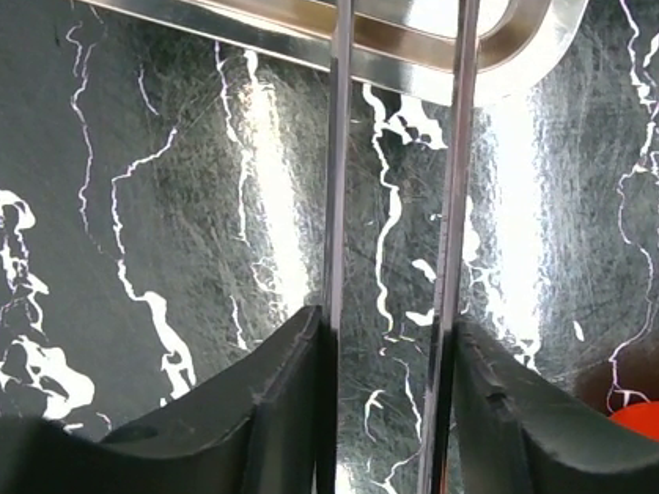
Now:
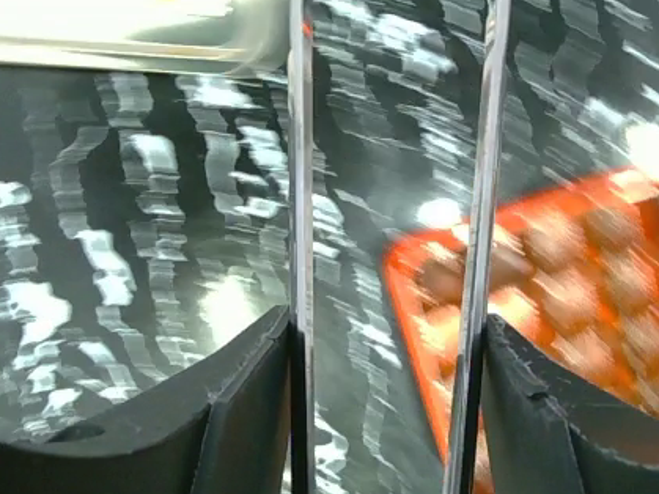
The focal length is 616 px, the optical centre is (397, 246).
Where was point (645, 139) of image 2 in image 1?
out of view
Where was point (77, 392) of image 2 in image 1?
hidden
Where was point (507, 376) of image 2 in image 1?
on the gripper
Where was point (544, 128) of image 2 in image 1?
out of view
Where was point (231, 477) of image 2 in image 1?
on the gripper
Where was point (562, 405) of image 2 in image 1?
on the gripper
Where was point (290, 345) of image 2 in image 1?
on the gripper
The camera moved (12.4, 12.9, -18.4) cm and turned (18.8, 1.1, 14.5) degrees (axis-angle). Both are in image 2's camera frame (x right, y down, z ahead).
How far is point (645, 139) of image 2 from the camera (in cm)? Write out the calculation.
Match in image 1: out of view, so can't triangulate
Depth ≈ 42.9 cm
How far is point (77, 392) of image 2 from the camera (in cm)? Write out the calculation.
Match in image 1: hidden, so can't triangulate
Depth ≈ 41.0 cm
